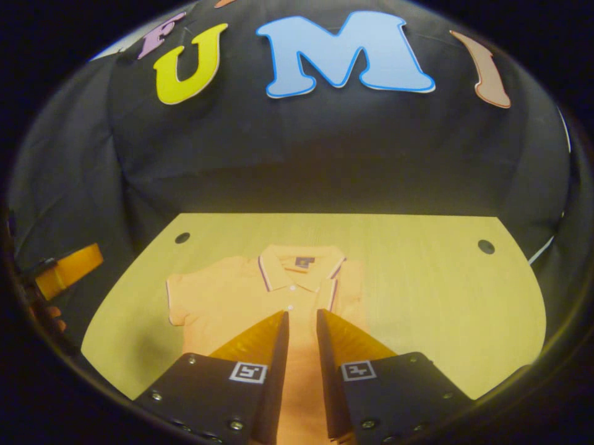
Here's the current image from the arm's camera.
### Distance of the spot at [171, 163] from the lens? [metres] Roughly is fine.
approx. 0.50m

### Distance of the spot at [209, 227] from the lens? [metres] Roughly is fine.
approx. 0.54m

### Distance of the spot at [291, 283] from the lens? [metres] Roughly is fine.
approx. 0.33m

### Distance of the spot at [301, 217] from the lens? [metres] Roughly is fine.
approx. 0.53m

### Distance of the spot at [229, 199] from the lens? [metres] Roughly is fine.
approx. 0.56m

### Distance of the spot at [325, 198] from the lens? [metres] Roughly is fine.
approx. 0.50m

